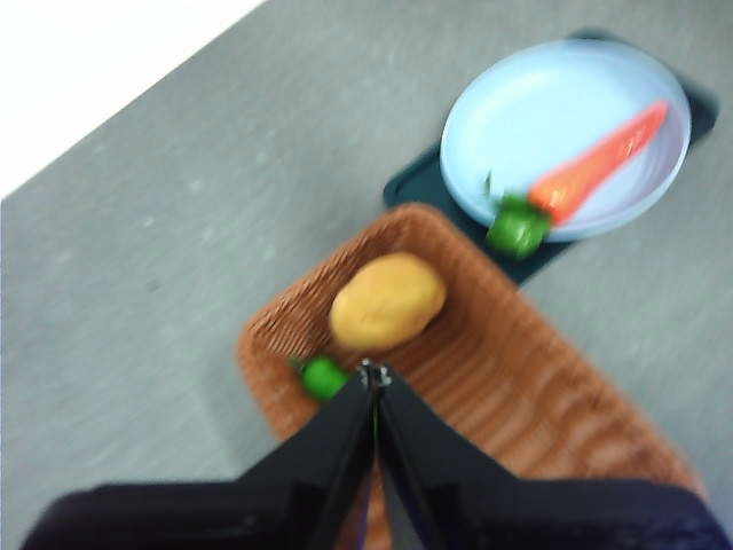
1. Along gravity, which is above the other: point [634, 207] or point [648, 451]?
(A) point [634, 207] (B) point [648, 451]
(B)
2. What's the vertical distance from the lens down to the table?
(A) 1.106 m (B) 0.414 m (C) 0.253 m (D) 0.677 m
(B)
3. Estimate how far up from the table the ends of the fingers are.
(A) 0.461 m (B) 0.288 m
(B)
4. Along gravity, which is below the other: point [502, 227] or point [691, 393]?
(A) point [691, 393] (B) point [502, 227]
(A)
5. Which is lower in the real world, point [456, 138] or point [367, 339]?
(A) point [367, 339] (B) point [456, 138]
(B)
